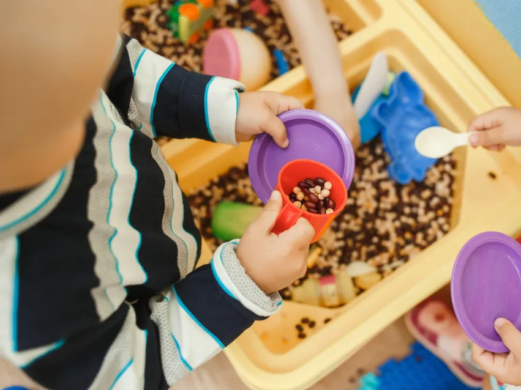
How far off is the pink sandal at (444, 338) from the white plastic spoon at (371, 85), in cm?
29.2
